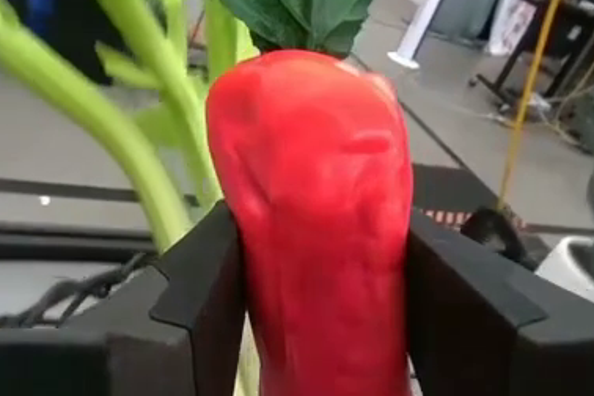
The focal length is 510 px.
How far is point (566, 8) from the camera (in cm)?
420.2
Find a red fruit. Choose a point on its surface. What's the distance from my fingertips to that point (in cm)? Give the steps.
Where the fingertips would meet: pixel (310, 227), depth ≈ 11.0 cm
Red fruit: pixel (307, 128), depth ≈ 8.6 cm
Forward = object depth - fingertip depth = 8.6 - 11.0 = -2.4 cm
Right of the fingertips ≈ -0.3 cm
Down from the fingertips ≈ -2.1 cm
Straight-line distance = √(forward² + right² + down²) = √((-2.4)² + (-0.3)² + (-2.1)²) = 3.2 cm
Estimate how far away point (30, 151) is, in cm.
203.6
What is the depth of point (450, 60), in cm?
524.3
